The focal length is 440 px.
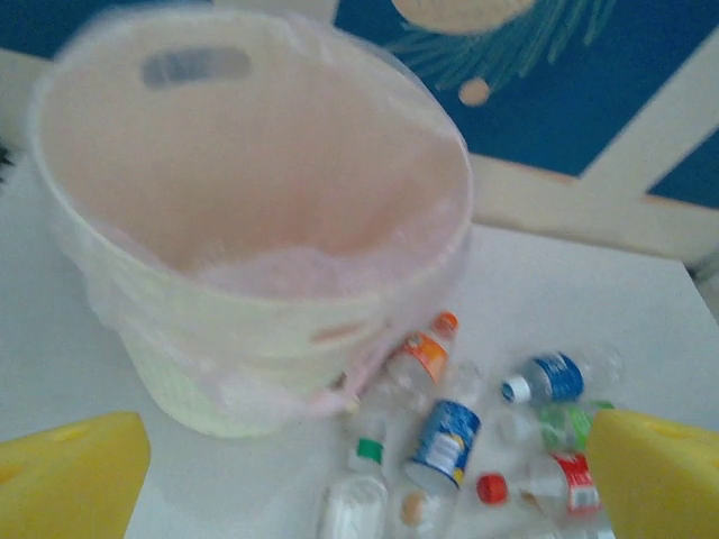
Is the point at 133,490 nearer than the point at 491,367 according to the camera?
Yes

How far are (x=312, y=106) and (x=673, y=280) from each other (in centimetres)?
76.6

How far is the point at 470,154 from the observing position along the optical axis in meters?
0.622

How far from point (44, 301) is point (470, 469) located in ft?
1.619

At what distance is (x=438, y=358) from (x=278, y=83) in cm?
33.0

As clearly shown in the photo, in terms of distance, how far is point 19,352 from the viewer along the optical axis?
16.78 inches

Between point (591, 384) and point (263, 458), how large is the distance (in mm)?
398

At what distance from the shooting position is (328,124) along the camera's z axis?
387mm

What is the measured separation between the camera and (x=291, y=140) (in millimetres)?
408

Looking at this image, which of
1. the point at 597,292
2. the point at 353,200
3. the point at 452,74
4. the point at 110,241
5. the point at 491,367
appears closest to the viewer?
the point at 110,241

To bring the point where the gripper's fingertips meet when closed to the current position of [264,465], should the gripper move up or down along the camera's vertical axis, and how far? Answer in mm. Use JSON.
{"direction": "down", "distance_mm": 158}

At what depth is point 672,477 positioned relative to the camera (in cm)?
7.0

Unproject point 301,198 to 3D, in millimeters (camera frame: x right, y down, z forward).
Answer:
(-59, -71, 444)

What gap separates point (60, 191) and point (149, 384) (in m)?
0.207

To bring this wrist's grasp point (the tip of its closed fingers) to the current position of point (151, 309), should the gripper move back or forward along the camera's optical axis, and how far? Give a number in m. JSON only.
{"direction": "forward", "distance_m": 0.110}

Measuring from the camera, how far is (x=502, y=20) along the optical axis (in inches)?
18.64

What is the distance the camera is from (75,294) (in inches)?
18.67

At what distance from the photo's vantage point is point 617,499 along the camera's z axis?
0.084 metres

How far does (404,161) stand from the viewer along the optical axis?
353 millimetres

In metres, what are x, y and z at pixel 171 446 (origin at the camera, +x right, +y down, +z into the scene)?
(-0.179, 0.169, 0.416)

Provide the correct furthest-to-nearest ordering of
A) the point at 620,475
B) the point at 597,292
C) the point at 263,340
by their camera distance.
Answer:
the point at 597,292 → the point at 263,340 → the point at 620,475

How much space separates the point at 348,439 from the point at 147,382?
214 mm

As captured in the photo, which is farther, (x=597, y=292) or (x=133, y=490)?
(x=597, y=292)

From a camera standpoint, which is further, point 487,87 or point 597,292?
point 597,292

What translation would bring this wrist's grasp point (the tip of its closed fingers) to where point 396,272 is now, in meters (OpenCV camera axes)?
(0.017, -0.033, 0.139)

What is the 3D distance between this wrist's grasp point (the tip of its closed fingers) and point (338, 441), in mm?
400

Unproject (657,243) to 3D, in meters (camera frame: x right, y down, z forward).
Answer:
(0.552, -0.048, 0.811)
